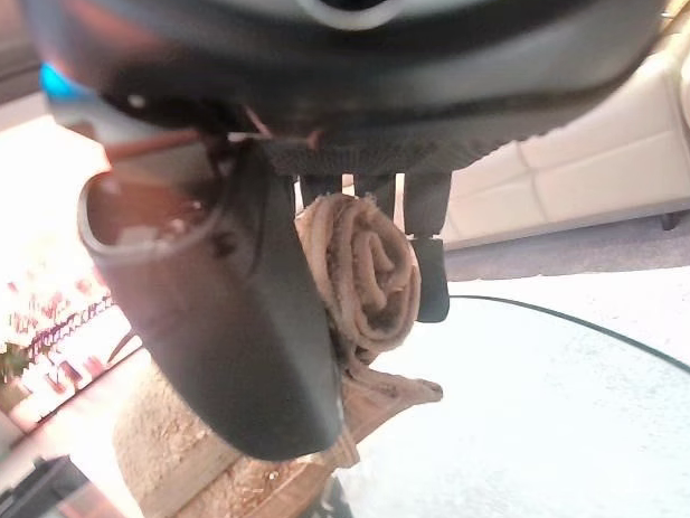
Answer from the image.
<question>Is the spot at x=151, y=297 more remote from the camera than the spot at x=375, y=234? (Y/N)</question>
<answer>N</answer>
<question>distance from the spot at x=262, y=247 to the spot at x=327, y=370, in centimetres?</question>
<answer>3.8 cm</answer>
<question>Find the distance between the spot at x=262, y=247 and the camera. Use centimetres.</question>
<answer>6.3 cm</answer>
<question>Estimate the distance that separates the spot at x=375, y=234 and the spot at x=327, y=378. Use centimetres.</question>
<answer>4.0 cm</answer>
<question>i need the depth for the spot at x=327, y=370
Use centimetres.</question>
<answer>8.3 cm</answer>
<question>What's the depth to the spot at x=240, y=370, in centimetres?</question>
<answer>6.9 cm</answer>
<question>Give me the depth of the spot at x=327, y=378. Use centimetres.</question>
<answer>8.3 cm</answer>
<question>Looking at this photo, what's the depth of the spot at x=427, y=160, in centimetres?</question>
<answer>7.4 cm</answer>
